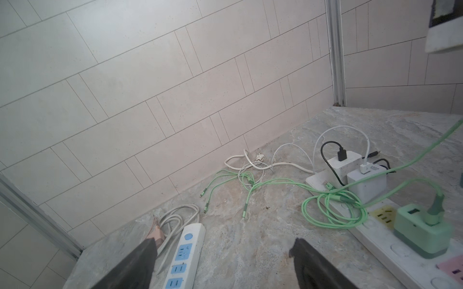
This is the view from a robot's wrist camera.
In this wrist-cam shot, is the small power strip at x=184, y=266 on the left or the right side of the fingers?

Left

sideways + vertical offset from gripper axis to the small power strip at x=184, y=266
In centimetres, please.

Left 7.9 cm, then down 24.2 cm

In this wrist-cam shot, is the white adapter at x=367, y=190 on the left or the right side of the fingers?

Right

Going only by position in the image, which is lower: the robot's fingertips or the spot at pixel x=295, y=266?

The spot at pixel x=295, y=266

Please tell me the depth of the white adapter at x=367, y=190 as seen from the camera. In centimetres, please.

28.4 cm

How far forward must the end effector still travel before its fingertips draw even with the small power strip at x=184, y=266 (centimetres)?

12.5 cm

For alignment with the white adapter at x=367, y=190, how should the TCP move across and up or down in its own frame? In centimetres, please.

Right 25.1 cm, then down 9.7 cm

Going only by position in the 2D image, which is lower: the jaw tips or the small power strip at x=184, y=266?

The small power strip at x=184, y=266

